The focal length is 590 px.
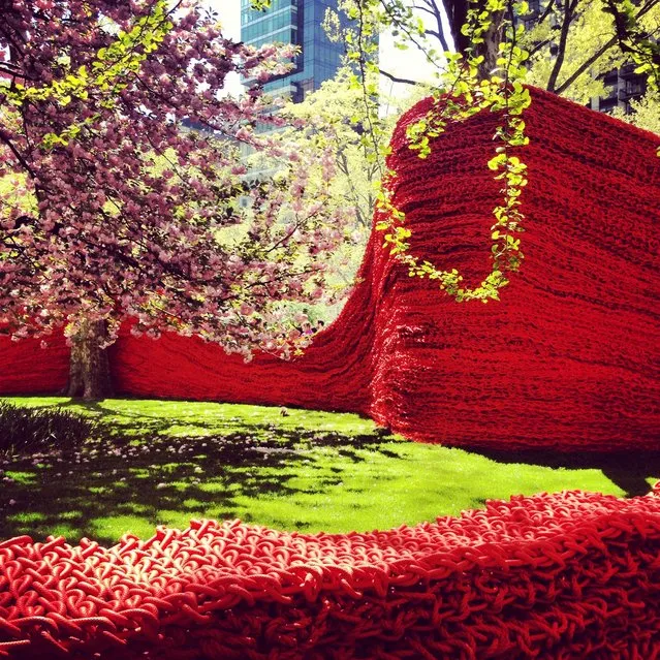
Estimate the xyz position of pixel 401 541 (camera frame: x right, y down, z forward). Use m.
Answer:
(0.20, 0.61, 1.70)

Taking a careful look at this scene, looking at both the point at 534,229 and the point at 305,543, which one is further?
the point at 534,229

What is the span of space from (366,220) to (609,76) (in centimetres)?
3725

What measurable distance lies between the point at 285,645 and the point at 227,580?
0.59 feet

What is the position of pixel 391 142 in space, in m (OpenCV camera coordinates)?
(0.86, -2.60, 8.24)

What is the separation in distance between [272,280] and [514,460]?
4256 millimetres

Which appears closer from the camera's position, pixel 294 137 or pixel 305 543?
pixel 305 543

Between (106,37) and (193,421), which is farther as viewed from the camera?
(193,421)

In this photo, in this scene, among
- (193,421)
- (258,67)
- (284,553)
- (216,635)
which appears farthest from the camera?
(193,421)

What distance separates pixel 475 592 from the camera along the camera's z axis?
1414 millimetres

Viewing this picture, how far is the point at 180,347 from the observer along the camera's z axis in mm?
13703

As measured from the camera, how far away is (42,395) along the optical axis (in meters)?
14.8

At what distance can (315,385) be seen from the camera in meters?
11.2

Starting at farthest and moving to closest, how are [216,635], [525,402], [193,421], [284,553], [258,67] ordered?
[193,421]
[258,67]
[525,402]
[284,553]
[216,635]

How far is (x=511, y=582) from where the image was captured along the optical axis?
4.80 ft

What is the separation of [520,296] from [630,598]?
5431 millimetres

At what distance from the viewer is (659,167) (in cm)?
721

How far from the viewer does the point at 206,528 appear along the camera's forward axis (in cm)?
173

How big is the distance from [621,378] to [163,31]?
19.5ft

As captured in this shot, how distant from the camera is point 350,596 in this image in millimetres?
1288

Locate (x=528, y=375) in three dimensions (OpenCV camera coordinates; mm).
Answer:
(2241, 514, 6723)

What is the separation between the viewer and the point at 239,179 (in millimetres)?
8516

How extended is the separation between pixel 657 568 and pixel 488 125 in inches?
247
